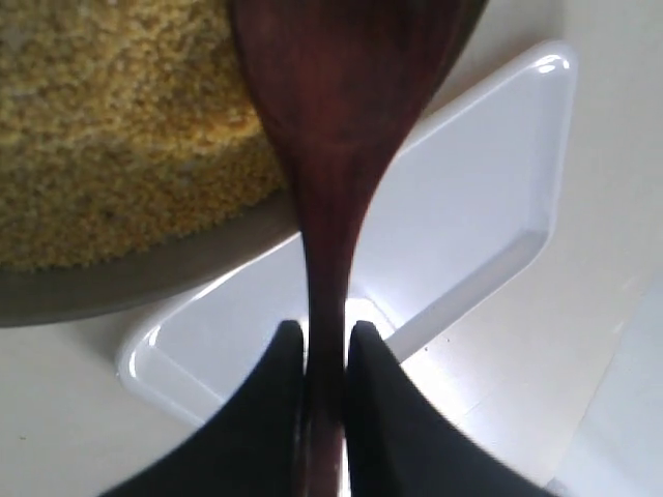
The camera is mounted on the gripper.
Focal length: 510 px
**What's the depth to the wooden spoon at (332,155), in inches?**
4 in.

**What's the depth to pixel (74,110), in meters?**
0.09 m.

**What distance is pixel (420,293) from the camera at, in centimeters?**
34 cm.

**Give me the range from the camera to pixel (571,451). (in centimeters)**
115 cm.

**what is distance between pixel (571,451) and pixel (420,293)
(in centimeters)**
105 cm.

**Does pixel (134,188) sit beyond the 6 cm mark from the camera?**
Yes.

